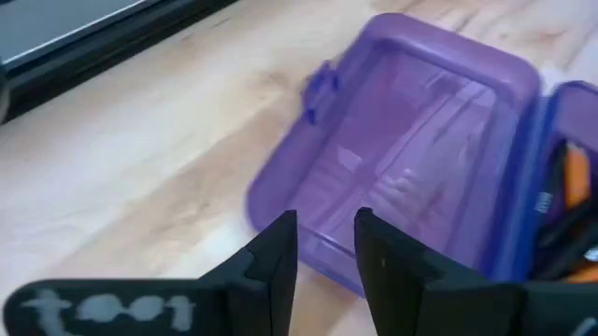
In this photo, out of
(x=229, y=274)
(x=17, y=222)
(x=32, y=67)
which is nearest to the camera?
(x=229, y=274)

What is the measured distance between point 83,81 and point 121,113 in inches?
1.47

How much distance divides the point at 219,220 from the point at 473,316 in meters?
0.16

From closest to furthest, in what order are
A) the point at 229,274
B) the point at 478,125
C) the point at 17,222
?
the point at 229,274
the point at 17,222
the point at 478,125

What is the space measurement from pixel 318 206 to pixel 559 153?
201 mm

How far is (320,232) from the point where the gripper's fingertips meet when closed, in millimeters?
78

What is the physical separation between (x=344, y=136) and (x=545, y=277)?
0.15 metres

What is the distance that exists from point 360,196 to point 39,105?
0.22 metres

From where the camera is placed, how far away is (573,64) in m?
0.29

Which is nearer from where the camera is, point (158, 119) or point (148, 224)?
point (148, 224)

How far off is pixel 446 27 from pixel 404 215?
200mm

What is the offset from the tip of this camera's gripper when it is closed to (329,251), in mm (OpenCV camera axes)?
(7, 29, 72)

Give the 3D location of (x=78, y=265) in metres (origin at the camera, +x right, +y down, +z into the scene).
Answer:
(-0.120, 0.051, 0.161)

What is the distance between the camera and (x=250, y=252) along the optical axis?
0.237ft

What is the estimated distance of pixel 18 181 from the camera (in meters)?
0.17

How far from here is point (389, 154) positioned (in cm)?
21.6

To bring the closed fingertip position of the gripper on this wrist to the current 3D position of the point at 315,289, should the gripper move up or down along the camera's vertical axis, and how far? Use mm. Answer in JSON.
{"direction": "down", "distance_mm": 49}

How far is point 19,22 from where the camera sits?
0.20 metres

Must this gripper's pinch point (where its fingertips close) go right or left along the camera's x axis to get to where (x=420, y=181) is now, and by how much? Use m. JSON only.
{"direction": "right", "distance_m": 0.073}

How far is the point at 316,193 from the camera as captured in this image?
0.20 metres

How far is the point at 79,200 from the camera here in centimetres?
17.4

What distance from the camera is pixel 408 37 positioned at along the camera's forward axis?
250mm

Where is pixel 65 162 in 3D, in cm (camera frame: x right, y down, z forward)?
(-14.3, -0.5, 18.2)

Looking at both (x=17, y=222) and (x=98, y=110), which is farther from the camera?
(x=98, y=110)

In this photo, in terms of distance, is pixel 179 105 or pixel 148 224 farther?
pixel 179 105

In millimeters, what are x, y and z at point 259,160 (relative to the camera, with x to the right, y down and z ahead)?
(-28, -7, 201)

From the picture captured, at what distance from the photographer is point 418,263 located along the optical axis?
6.7cm
